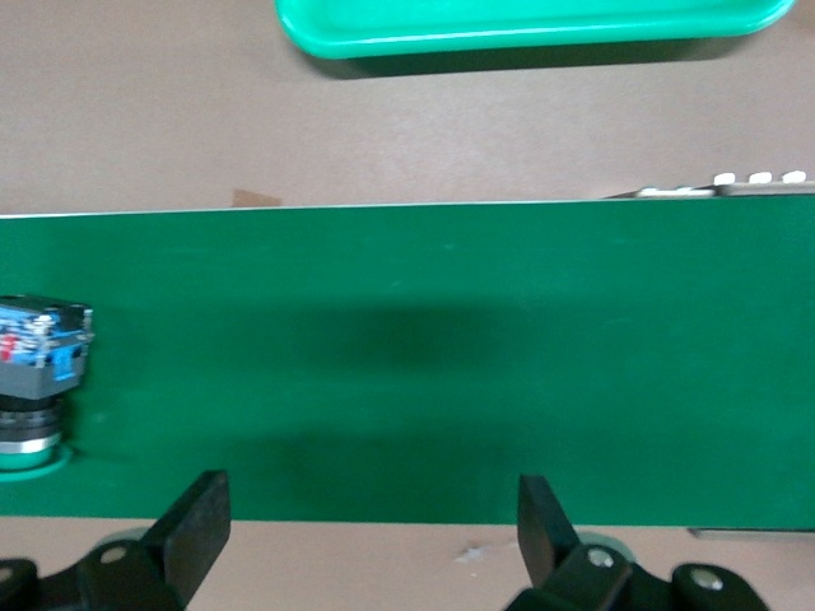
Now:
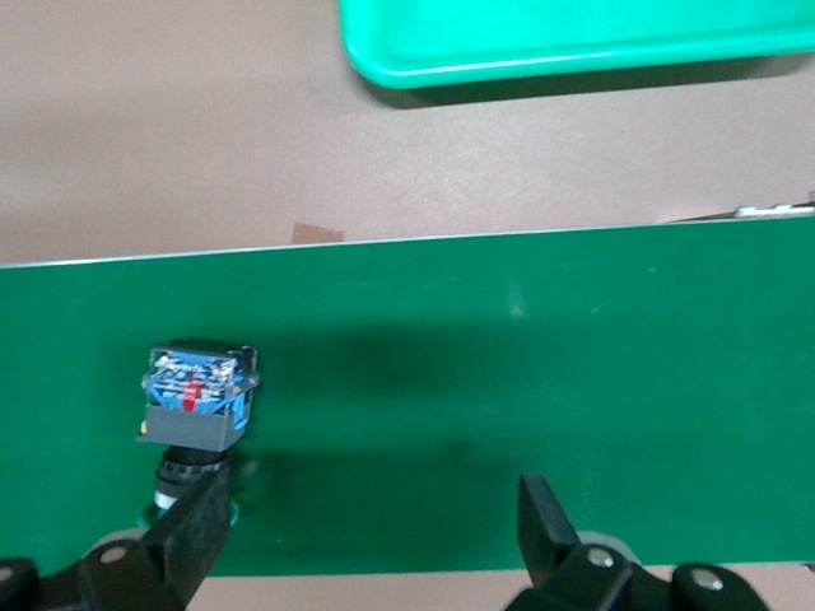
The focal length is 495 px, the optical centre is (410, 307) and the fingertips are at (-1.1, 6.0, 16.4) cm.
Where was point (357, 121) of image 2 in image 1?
[295, 90]
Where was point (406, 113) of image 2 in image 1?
[344, 84]
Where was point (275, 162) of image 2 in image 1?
[216, 128]
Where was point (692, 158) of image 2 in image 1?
[620, 138]
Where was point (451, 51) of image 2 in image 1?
[387, 22]
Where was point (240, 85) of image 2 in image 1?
[180, 50]
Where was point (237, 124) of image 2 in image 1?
[178, 89]
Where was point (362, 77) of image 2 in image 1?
[295, 46]
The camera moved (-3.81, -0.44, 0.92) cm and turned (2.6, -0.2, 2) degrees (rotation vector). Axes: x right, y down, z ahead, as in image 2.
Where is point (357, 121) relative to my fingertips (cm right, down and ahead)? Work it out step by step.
In image 1: (295, 90)
Lens distortion: small
With the camera's turn undone = (295, 90) rotated by (-2.6, 0.2, -2) degrees = (292, 120)
Disparity in x = 292 - 357 = -65 px
Pixels from centre = 292 - 410 = -118 px
Depth = (focal length * move right - pixels from centre * move ahead) / disparity = (495 * (-3.81) - (-118) * 0.92) / (-65) = (-1885.95 - (-108.56)) / (-65) = -1777.39 / (-65) = 27.3 cm
Right of the camera = (x - centre x) * depth / focal length = (357 - 410) * 27.3 / 495 = -2.9 cm
Down from the camera = (y - centre y) * depth / focal length = (121 - 307) * 27.3 / 495 = -10.3 cm
Offset = (right, down, depth) - fingertips = (-2.9, -10.3, 27.3) - (-1.1, 6.0, 16.4) = (-1.8, -16.3, 10.9) cm
Between the fingers? no
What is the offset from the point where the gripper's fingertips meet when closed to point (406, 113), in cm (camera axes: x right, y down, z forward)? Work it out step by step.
In image 1: (344, 84)
Lens distortion: small
With the camera's turn undone = (344, 84) rotated by (-2.6, 0.2, -2) degrees = (340, 113)
Disparity in x = 340 - 406 = -66 px
Pixels from centre = 340 - 410 = -70 px
Depth = (focal length * move right - pixels from centre * move ahead) / disparity = (495 * (-3.81) - (-70) * 0.92) / (-66) = (-1885.95 - (-64.4)) / (-66) = -1821.55 / (-66) = 27.6 cm
Right of the camera = (x - centre x) * depth / focal length = (406 - 410) * 27.6 / 495 = -0.2 cm
Down from the camera = (y - centre y) * depth / focal length = (113 - 307) * 27.6 / 495 = -10.8 cm
Offset = (right, down, depth) - fingertips = (-0.2, -10.8, 27.6) - (-1.1, 6.0, 16.4) = (0.9, -16.8, 11.2) cm
Between the fingers? no
